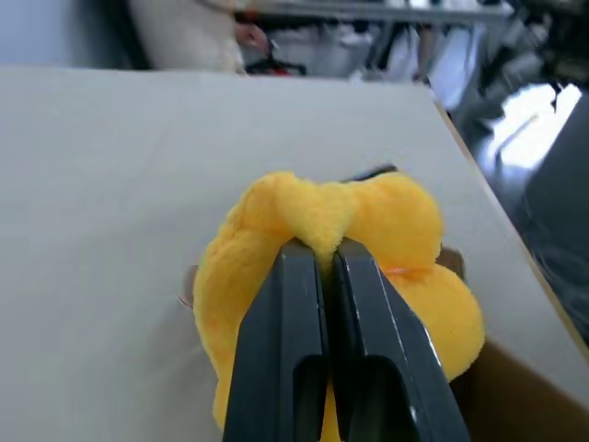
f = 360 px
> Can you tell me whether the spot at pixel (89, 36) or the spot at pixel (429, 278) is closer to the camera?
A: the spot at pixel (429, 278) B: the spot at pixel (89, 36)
A
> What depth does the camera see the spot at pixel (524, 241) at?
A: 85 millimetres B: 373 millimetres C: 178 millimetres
B
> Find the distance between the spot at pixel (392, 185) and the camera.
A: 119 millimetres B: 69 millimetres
A
